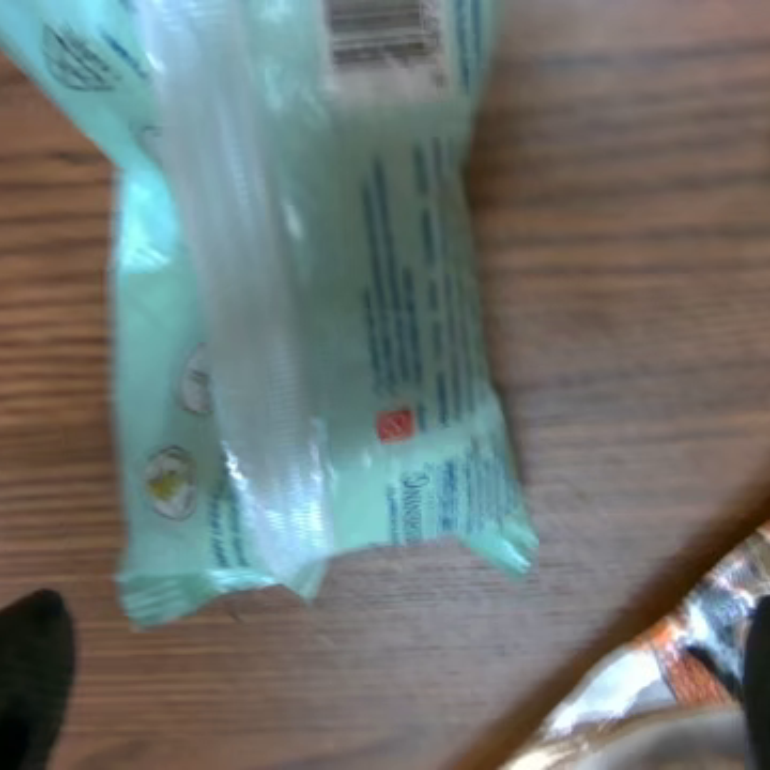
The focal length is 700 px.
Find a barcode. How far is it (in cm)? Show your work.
Pixel: (386, 43)
Endpoints: (330, 36), (441, 36)
Apparent size = 441 - 330 = 111 px
Real size: about 1.3 cm
Depth = focal length * real size / apparent size = 700 * 1.3 / 111 = 8.2 cm
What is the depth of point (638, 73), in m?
0.116
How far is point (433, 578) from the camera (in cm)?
15.7
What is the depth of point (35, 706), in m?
0.072
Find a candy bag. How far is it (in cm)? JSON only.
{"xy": [276, 114], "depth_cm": 8.4}
